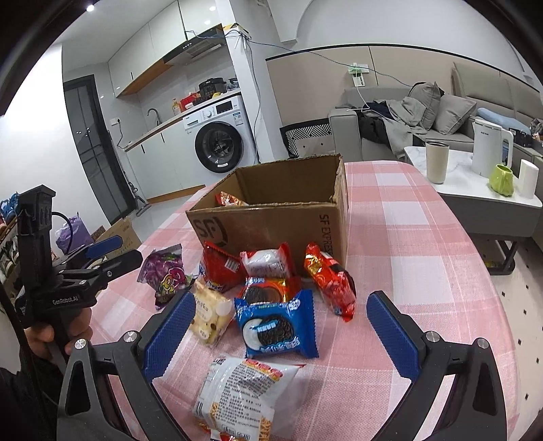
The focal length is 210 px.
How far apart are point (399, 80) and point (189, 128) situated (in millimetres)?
2331

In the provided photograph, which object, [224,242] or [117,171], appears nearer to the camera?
[224,242]

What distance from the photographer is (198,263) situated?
363 millimetres

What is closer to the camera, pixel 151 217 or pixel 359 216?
pixel 359 216

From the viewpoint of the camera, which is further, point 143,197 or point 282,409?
point 143,197

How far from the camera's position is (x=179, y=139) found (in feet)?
6.556

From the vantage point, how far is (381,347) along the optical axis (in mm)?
175

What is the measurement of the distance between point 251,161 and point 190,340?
6.372 feet

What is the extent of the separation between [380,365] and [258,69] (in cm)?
230.5

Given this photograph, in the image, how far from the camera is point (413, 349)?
0.058m

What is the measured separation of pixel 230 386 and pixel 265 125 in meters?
1.991

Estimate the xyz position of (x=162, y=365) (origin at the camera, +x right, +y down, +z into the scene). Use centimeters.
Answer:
(-4.9, 5.4, 6.4)

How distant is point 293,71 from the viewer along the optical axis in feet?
5.810

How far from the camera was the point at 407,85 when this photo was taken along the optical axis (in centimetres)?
148.5

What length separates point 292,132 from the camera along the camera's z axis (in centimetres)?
212.3

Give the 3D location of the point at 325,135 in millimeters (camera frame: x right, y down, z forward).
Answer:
(482, -1090, 2041)

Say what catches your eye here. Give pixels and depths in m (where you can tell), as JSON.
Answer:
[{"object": "blue cookie pack", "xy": [276, 327], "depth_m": 0.190}, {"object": "snacks", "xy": [272, 298]}, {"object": "box", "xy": [272, 221], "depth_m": 0.235}]

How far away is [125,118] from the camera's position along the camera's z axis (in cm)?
214.8
